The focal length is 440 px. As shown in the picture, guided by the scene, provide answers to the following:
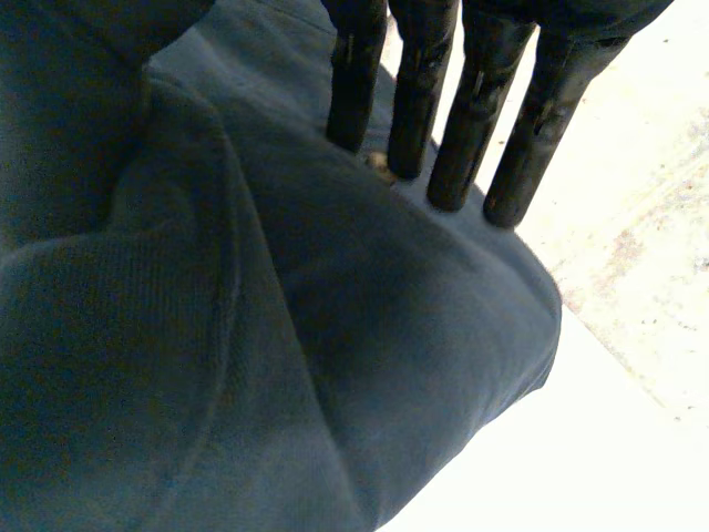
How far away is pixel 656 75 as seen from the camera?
1.814 ft

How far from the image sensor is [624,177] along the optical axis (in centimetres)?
56.5

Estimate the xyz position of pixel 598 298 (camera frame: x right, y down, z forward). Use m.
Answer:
(0.325, 0.047, 0.568)

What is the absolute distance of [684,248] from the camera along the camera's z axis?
1.697ft

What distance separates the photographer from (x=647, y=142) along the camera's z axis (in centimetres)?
55.2

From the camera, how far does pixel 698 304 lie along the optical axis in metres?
0.503

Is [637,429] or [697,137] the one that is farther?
[697,137]

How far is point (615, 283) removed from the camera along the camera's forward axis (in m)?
0.558

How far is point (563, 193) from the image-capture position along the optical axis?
2.000ft

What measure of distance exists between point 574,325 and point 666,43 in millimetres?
379

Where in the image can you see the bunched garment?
(276, 333)

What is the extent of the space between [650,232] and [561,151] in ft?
0.531

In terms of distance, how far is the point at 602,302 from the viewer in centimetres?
56.6

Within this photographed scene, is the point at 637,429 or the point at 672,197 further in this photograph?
the point at 672,197

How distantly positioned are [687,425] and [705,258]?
0.193 m

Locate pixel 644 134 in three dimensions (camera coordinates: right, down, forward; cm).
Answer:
(37.7, -16.4, 55.5)

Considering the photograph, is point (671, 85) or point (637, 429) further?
point (671, 85)

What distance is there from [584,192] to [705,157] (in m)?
0.132
